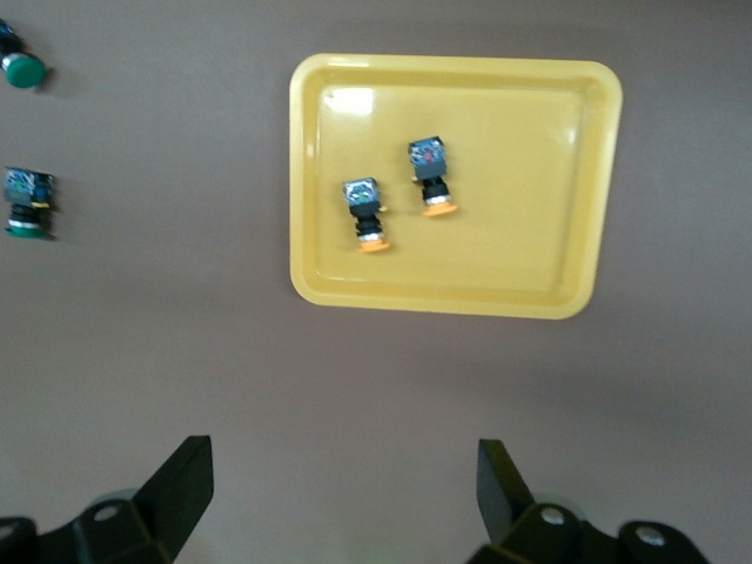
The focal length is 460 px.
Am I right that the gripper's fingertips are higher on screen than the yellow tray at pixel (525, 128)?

No.

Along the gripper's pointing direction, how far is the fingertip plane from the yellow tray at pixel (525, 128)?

The yellow tray at pixel (525, 128): 34.1 centimeters.

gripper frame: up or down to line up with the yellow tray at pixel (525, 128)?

Go up.

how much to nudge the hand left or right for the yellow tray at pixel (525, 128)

Close to 17.0 centimeters to the right.

